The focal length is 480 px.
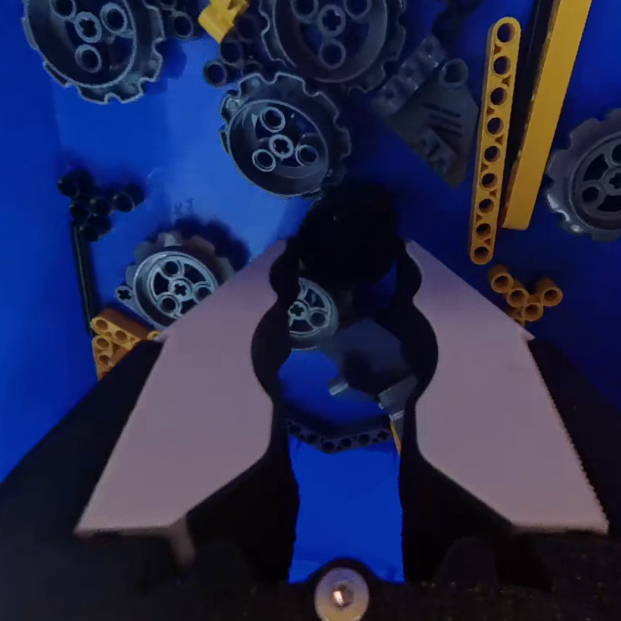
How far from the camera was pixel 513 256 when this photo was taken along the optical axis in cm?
16.0

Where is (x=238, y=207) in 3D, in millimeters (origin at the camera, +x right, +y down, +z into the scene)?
(-23, -36, 166)

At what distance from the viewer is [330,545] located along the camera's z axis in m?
0.217

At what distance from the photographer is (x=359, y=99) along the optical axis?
143 mm

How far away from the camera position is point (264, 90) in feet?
0.430

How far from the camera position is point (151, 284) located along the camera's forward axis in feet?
0.562

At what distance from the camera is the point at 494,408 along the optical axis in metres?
0.078

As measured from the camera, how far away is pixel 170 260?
0.551ft

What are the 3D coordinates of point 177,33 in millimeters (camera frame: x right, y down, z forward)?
(-37, -80, 139)

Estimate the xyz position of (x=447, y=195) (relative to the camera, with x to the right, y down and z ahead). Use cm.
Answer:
(4.6, -3.8, 15.4)

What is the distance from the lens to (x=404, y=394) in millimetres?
181

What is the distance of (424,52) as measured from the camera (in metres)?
0.126
